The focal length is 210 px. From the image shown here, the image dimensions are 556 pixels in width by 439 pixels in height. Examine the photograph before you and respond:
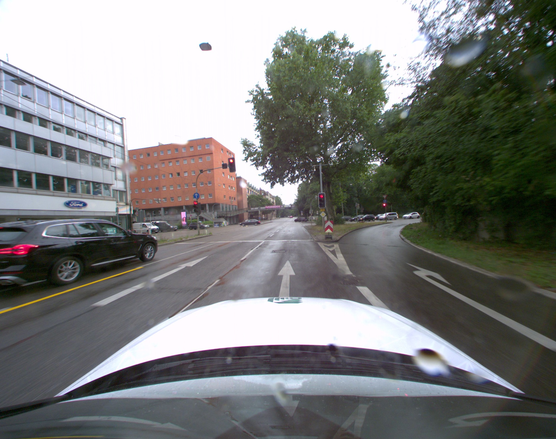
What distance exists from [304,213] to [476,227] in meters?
60.4

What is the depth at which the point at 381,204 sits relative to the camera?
6307cm

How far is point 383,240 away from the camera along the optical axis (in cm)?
1373

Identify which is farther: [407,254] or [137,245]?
[407,254]

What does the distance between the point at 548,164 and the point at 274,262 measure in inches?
319

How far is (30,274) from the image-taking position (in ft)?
14.8

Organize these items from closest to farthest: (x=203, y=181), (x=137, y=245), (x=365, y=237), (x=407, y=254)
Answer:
(x=137, y=245), (x=407, y=254), (x=365, y=237), (x=203, y=181)

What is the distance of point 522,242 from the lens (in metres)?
8.43

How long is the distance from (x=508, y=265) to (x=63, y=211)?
3367 cm

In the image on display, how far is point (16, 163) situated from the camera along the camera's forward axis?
1876 centimetres

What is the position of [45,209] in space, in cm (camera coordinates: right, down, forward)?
(-2330, -85, 2049)

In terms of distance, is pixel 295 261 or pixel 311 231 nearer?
pixel 295 261

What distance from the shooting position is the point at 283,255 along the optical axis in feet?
26.9

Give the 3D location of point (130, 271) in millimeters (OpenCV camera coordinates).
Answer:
(-4680, 1611, 6423)

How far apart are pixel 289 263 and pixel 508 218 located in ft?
29.4

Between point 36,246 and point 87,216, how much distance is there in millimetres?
25914

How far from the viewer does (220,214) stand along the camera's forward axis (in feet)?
226

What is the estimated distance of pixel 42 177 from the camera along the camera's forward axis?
22857 millimetres

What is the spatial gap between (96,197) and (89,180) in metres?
1.97

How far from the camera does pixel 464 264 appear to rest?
683 cm

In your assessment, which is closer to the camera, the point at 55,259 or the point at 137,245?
the point at 55,259

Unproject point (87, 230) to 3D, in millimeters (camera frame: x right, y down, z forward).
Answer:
(-5747, 370, 6141)

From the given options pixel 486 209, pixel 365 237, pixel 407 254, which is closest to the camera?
pixel 407 254
